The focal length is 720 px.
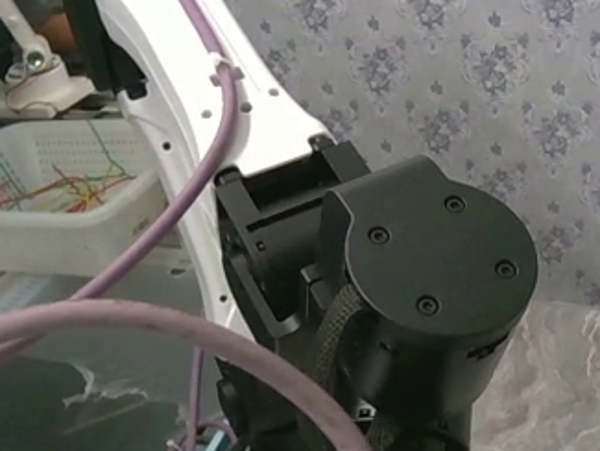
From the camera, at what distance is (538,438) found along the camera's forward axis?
578 mm

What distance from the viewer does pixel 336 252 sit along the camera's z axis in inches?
9.23

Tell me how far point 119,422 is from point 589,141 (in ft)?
1.720

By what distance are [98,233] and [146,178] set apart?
0.094 metres

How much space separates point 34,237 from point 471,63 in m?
0.532

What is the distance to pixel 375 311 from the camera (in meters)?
0.196

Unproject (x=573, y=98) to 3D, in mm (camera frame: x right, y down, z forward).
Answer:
(255, -118, 666)

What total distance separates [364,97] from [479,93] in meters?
0.117

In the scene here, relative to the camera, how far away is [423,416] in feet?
0.741

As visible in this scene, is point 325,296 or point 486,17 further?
point 486,17

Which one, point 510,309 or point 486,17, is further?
point 486,17

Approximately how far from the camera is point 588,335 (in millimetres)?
674

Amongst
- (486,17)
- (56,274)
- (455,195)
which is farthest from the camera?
(56,274)

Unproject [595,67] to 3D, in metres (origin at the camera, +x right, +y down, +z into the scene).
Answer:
(0.266, -0.142, 0.643)

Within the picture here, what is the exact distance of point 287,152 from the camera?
0.323m

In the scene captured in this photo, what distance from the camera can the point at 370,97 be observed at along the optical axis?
744mm

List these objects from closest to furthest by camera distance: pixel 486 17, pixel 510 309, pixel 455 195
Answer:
pixel 510 309
pixel 455 195
pixel 486 17

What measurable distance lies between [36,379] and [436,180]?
25.64 inches

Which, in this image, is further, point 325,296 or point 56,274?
point 56,274

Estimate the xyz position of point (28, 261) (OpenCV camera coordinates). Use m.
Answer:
(-0.334, 0.046, 0.912)

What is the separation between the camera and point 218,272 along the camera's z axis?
487 millimetres

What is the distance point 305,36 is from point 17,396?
0.470m

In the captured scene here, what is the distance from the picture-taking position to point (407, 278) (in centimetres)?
20.2
